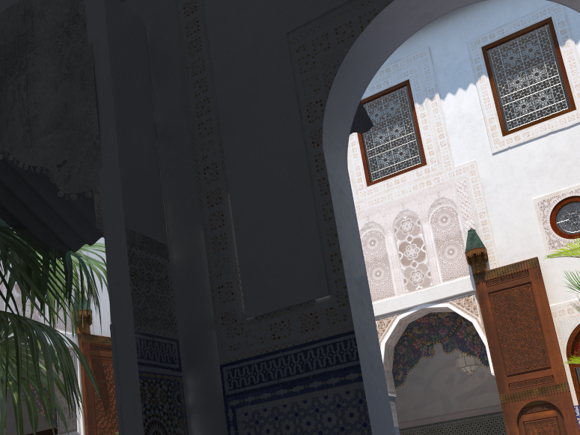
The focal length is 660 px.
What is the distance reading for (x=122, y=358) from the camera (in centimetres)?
160

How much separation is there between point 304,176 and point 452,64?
5.56 m

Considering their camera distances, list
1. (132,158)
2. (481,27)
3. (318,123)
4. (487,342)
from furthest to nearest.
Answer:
(481,27), (487,342), (132,158), (318,123)

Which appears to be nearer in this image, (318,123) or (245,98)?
(318,123)

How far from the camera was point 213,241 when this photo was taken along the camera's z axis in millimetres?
1919

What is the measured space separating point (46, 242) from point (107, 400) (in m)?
3.24

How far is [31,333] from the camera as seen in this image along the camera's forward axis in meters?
2.79

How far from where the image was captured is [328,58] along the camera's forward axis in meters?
1.90

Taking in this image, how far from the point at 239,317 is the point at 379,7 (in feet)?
2.94

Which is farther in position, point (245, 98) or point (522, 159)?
point (522, 159)

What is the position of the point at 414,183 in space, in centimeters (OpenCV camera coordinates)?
(125, -33, 678)

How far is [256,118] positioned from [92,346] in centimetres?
475

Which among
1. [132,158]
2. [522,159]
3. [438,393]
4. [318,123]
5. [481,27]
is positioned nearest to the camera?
[318,123]

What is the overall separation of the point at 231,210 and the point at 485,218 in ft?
15.9

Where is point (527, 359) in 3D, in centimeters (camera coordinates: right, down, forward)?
(208, 124, 569)

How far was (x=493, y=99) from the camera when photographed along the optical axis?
6.64m

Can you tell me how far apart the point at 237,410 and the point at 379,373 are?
43cm

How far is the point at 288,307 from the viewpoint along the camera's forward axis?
1.73 m

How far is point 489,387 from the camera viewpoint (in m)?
8.01

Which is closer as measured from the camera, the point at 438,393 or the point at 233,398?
the point at 233,398

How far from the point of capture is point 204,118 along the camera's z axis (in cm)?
207

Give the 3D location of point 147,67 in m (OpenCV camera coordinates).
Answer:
(-0.46, -0.48, 2.23)

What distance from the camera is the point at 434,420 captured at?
8.20 m
